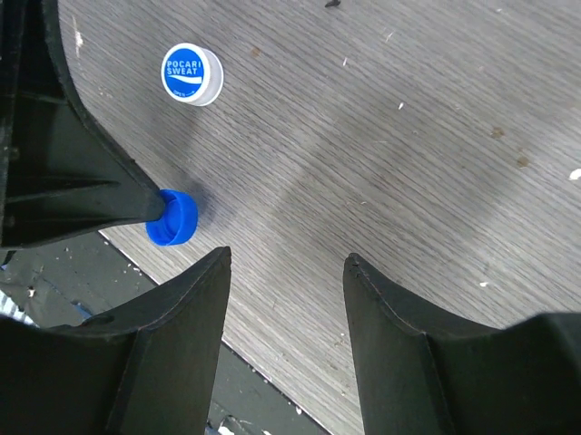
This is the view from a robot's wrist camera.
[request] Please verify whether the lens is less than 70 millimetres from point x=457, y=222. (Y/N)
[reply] N.
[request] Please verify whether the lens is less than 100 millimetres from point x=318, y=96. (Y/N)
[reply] N.
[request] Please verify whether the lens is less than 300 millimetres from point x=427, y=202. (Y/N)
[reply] Y.
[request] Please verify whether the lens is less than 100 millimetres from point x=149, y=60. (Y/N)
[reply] N.
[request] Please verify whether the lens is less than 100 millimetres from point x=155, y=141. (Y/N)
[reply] N.
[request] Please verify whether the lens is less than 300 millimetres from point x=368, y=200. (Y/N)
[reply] Y.
